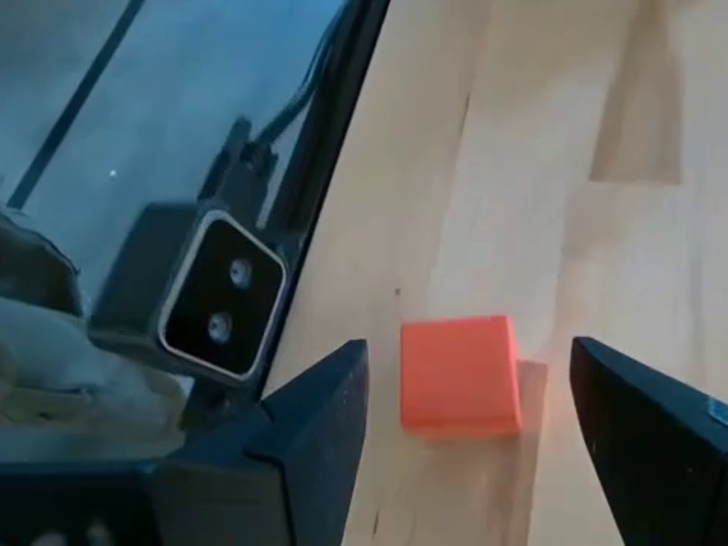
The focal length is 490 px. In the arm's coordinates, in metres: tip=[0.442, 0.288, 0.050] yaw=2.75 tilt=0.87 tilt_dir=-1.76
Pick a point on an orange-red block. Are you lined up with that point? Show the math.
Orange-red block: pixel (461, 376)
Where the gripper would land if lowered straight down: (487, 381)
Error right in the image ≈ -0.006 m
Error up in the image ≈ 0.002 m
Image right, in the arm's axes = (cos(yaw), sin(yaw)) = (cos(2.75), sin(2.75)) = (-0.924, 0.382)
Image up, in the arm's axes = (-sin(yaw), cos(yaw)) = (-0.382, -0.924)
Move = error right × image right + error up × image up = -0.006 × (-0.924, 0.382) + 0.002 × (-0.382, -0.924) = (0.005, -0.004) m
New position = tip + move = (0.442, 0.288) + (0.005, -0.004) = (0.447, 0.284) m
Length of the move = √(0.005² + (-0.004)²) = 0.006 m
Lined up (within 0.02 m)? 0.006 < 0.02, so yes
